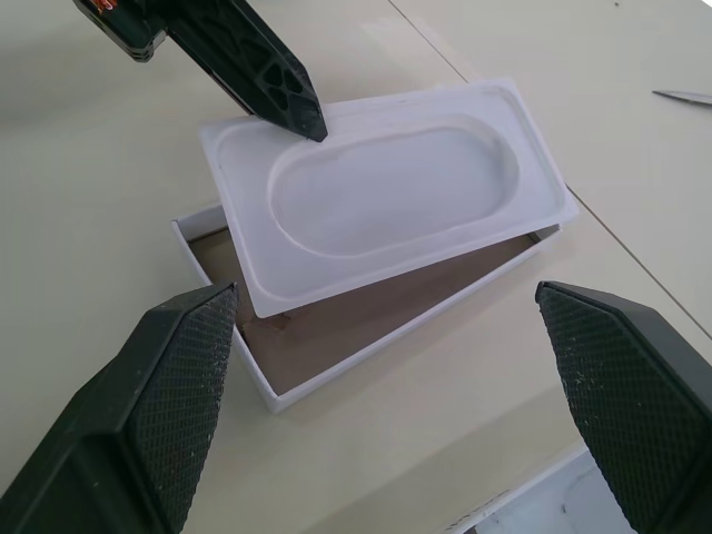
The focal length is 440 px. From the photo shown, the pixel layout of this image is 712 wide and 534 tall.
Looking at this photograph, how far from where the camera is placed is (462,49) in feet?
1.152

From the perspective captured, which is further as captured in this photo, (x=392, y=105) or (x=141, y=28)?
(x=392, y=105)

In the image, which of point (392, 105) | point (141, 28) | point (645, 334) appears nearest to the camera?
point (645, 334)

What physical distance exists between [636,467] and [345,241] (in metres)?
0.137

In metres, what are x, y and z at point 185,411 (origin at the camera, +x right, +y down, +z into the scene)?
(-0.026, 0.023, 0.070)

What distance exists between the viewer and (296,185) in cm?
19.1

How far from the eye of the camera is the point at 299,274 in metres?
0.172

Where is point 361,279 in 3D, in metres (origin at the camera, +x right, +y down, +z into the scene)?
(0.005, 0.005, 0.179)

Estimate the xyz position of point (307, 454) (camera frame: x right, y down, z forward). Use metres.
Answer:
(-0.016, 0.072, 0.167)

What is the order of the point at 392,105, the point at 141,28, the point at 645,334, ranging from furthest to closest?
1. the point at 392,105
2. the point at 141,28
3. the point at 645,334

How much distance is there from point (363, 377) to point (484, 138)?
135 millimetres

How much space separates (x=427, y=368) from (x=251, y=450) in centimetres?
8.1

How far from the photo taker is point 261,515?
15.3cm

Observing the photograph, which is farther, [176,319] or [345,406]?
[345,406]

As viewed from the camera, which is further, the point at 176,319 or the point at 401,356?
the point at 401,356

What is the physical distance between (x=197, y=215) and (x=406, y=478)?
0.142m

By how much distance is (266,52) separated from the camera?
0.170 meters

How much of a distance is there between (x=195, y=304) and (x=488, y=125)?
190mm

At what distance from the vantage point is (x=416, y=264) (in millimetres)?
189

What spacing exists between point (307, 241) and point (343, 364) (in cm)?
5.2

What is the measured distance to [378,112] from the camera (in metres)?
0.208

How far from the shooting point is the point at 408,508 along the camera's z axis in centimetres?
16.4

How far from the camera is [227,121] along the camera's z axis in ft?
0.604
